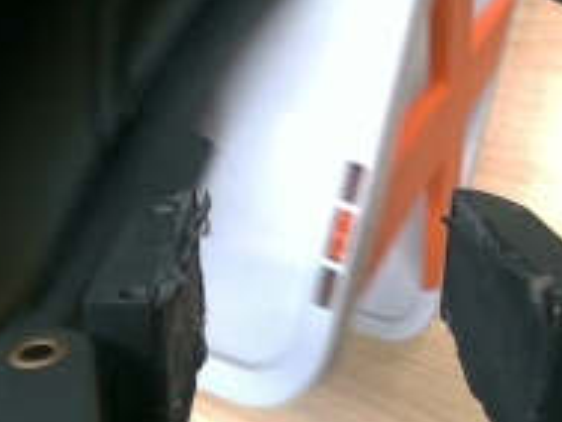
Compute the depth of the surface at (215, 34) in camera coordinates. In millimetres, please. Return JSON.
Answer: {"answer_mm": 155}
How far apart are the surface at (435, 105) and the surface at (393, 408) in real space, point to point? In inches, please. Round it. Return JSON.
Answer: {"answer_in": 7}
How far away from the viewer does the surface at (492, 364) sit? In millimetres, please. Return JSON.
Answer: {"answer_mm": 87}
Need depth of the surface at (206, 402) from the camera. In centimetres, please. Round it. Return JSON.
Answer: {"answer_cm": 37}
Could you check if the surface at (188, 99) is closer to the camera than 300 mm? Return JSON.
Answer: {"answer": true}
